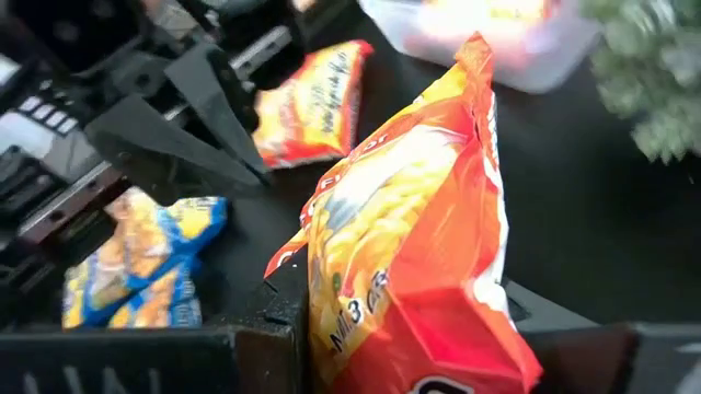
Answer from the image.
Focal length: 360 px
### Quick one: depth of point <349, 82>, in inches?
Approximately 12.4 inches.

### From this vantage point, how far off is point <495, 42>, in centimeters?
Approximately 23.0 centimeters.

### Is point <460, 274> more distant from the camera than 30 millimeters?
Yes.

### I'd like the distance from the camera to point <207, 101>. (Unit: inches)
Approximately 6.1 inches.

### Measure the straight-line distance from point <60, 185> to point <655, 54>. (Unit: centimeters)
Approximately 25.4 centimeters.

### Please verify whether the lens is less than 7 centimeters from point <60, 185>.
No.

